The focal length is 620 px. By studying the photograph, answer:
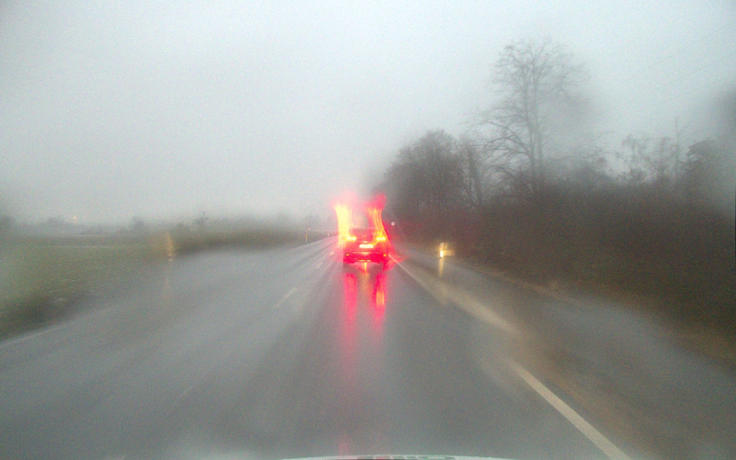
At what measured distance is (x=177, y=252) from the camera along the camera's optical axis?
63.9ft

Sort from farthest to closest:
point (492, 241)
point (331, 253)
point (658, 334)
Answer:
point (492, 241) > point (331, 253) > point (658, 334)

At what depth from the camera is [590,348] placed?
891cm

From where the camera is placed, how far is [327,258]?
22.6m

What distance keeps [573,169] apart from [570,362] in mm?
27810

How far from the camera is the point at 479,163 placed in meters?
39.3

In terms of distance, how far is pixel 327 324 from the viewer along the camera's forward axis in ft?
32.3

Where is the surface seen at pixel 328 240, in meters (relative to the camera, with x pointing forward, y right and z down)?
(22.50, -1.67, 0.51)

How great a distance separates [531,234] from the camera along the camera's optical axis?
23246 mm

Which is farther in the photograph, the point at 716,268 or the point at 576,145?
the point at 576,145

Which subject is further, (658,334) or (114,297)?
(114,297)

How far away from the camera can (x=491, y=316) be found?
460 inches

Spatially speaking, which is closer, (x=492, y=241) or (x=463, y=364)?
(x=463, y=364)

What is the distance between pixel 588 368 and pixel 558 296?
9.05 meters

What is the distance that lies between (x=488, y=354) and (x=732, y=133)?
50.9 m

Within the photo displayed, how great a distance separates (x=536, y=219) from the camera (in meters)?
22.7

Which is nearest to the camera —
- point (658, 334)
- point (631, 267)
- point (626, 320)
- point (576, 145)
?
point (658, 334)

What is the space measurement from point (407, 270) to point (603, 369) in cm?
1507

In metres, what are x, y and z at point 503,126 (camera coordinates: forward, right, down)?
(38.99, 8.17, -5.98)

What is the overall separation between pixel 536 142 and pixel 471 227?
26.6ft

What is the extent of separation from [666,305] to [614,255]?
5323 mm

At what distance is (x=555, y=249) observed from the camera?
2142 cm

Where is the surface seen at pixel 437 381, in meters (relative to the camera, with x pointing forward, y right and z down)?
(6.35, 0.65, 1.52)
